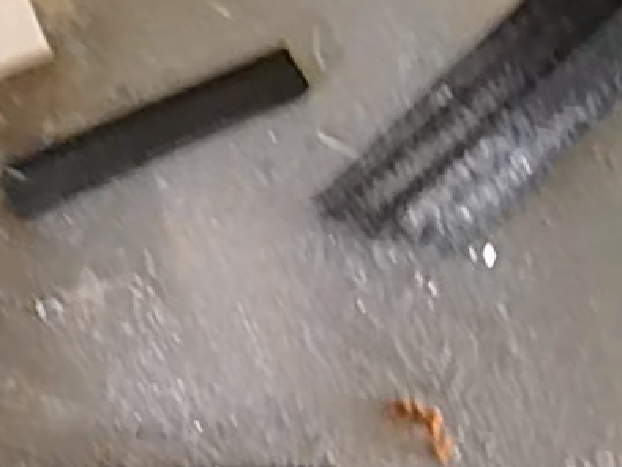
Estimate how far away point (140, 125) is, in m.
0.812
